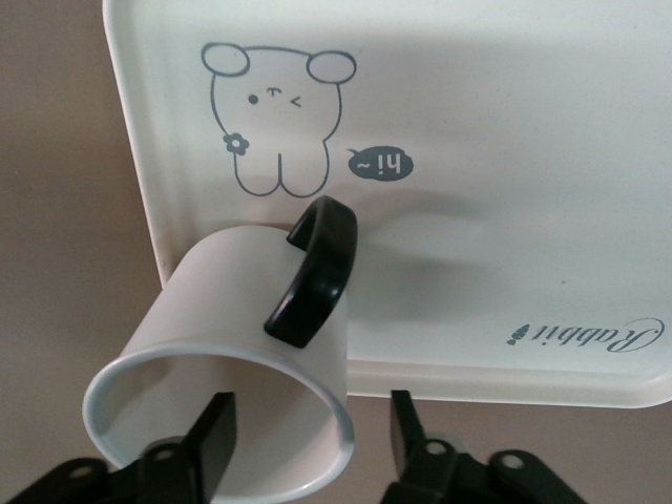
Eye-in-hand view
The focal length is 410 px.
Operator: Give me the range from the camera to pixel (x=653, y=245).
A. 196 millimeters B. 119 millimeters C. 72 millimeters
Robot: A
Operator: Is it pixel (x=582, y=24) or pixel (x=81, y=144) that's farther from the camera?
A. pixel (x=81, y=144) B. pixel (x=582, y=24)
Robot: A
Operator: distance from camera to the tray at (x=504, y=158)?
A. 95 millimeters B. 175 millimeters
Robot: B
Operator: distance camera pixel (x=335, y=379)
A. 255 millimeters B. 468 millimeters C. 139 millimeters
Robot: C
